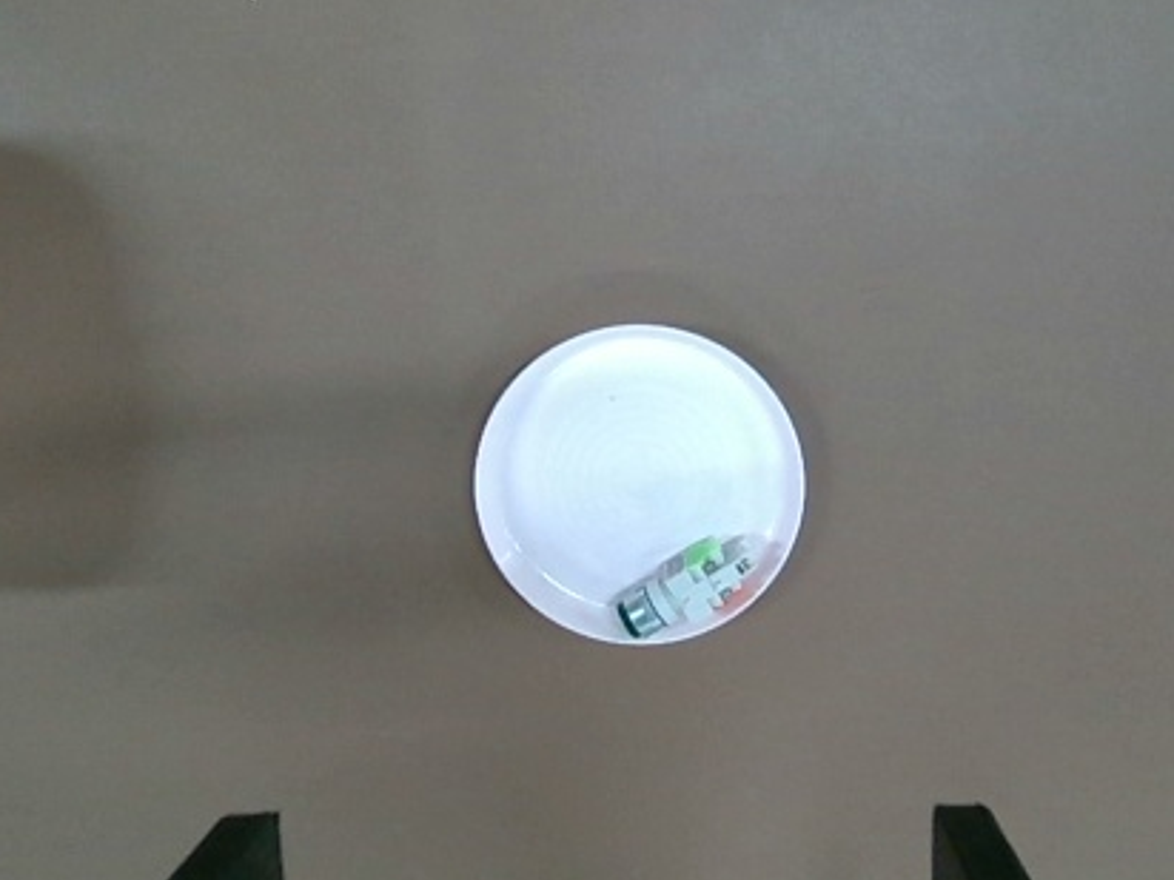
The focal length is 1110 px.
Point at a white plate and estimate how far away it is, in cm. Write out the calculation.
Position in the image: (639, 440)
Edges: (477, 484), (802, 484)
Apparent size = 802 - 477 = 325 px
Real size ≈ 18.4 cm
Depth = focal length * real size / apparent size = 1110 * 18.4 / 325 = 62.8 cm
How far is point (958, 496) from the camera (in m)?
0.637
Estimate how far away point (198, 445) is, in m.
0.630
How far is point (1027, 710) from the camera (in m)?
0.663
